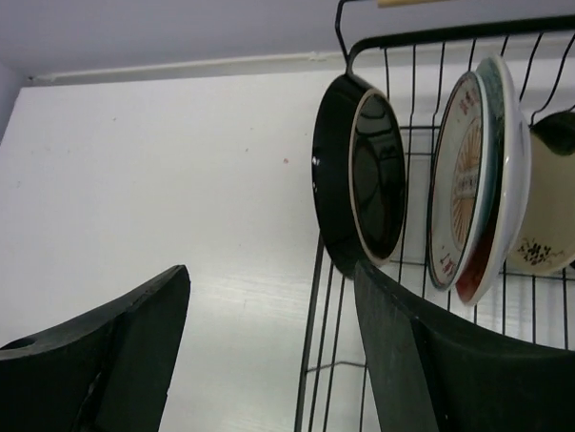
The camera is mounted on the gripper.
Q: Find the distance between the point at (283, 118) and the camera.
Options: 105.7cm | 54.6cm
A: 54.6cm
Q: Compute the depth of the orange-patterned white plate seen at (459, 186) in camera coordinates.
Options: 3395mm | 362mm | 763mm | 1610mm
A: 362mm
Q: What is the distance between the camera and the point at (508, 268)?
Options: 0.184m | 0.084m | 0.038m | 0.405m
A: 0.405m
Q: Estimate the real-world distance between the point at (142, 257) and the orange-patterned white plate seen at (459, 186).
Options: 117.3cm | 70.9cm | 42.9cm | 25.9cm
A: 42.9cm
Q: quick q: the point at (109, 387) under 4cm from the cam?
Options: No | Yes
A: No
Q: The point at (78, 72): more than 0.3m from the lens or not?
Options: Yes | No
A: Yes
